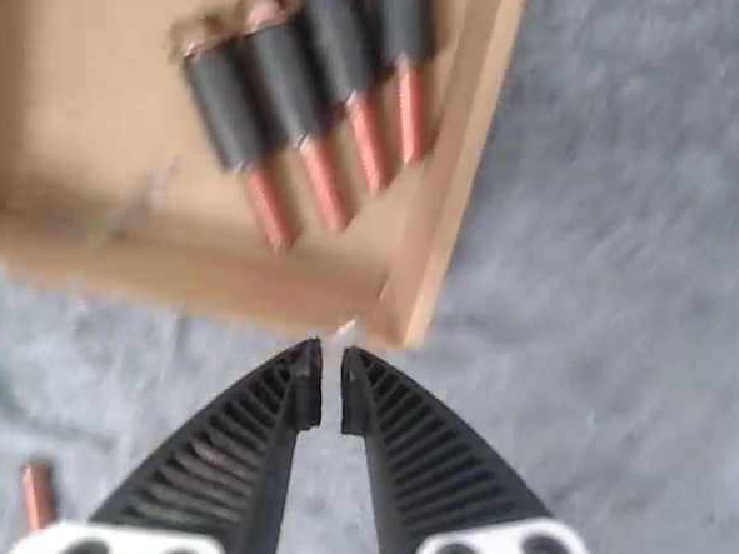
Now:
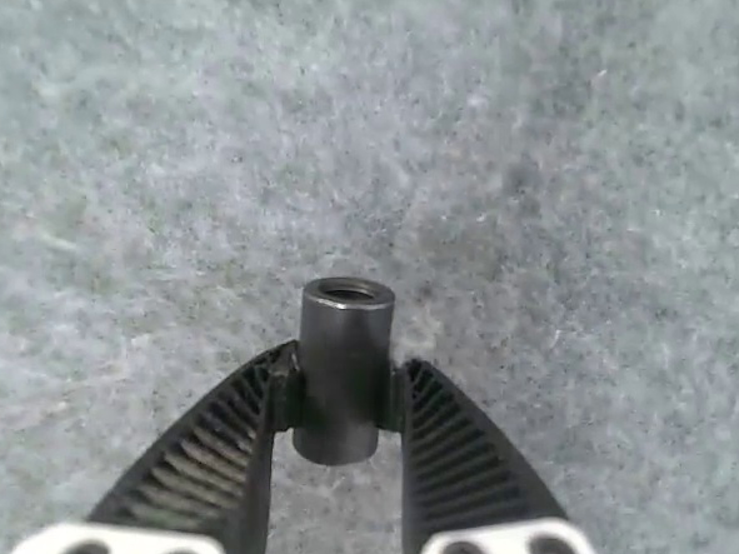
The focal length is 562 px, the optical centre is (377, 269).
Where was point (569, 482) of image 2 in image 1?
out of view
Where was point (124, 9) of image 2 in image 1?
hidden
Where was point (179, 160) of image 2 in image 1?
hidden
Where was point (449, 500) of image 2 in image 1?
on the gripper
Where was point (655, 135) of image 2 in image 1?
[703, 531]
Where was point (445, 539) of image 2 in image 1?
on the gripper
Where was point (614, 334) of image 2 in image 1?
out of view
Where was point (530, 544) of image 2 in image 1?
on the gripper
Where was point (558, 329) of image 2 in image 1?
out of view
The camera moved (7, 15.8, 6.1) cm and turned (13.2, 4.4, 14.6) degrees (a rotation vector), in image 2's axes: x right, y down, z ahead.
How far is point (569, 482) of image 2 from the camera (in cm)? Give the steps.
In image 1: out of view, so can't triangulate
Estimated depth ≈ 15.2 cm
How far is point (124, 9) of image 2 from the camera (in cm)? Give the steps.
In image 1: hidden, so can't triangulate
Estimated depth ≈ 13.7 cm
